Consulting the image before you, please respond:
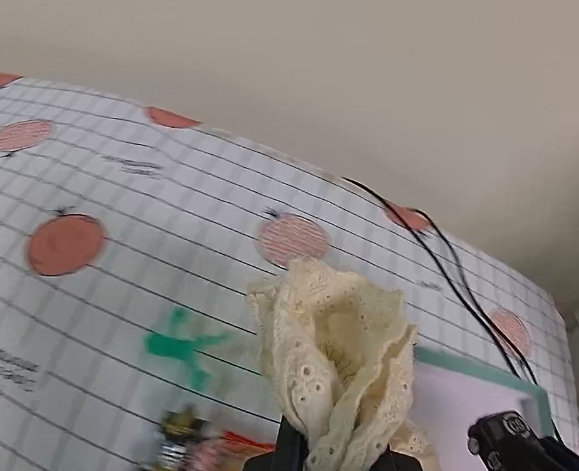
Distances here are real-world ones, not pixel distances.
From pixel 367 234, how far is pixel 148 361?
10.08 inches

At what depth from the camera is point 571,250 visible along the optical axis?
0.409m

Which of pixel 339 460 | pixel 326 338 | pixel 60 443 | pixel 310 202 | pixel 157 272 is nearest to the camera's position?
pixel 339 460

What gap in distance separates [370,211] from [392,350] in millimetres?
333

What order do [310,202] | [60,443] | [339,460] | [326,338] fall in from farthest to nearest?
[310,202] → [60,443] → [326,338] → [339,460]

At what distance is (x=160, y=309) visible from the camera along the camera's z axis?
0.268 metres

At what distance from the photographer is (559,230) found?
403 mm

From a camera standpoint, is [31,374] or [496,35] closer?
[31,374]

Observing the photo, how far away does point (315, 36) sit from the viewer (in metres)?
0.367

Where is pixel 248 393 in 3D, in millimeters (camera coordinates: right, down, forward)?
(-30, 108, 250)

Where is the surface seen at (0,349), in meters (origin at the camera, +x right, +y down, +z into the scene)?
(-0.193, 0.060, 0.193)

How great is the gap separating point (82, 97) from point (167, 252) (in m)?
0.251

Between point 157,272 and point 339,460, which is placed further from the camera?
point 157,272

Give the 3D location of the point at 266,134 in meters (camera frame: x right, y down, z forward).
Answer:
(-0.028, -0.121, 0.447)

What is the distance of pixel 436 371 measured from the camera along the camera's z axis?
12.29 inches

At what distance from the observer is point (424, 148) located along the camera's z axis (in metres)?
0.405

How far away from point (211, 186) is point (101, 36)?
0.802 ft

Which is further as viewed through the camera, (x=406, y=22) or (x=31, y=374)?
(x=406, y=22)

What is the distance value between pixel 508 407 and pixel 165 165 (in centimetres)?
42.1

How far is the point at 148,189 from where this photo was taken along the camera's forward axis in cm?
34.3

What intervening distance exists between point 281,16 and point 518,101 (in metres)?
0.260

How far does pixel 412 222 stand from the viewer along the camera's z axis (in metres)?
0.438

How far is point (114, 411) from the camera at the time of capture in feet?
0.670
